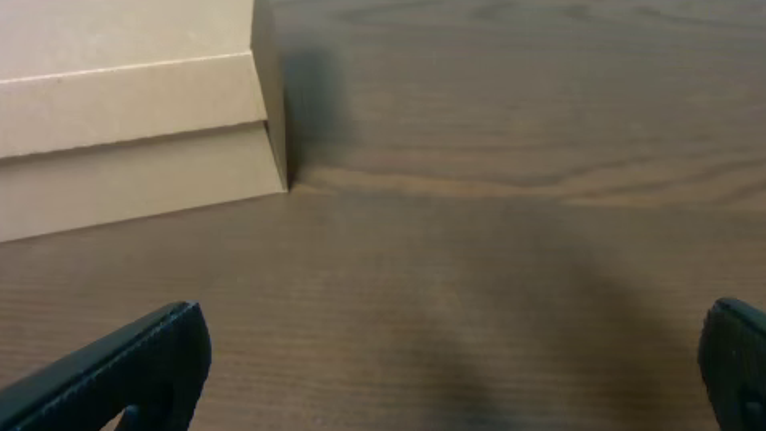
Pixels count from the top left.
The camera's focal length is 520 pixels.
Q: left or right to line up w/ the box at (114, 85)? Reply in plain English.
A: For the box, it's left.
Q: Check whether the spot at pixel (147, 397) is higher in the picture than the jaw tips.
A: No.
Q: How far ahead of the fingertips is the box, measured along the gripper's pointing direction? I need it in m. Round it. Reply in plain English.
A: 0.17 meters or so.
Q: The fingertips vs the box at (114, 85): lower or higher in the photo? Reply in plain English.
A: The fingertips are lower in the photo.
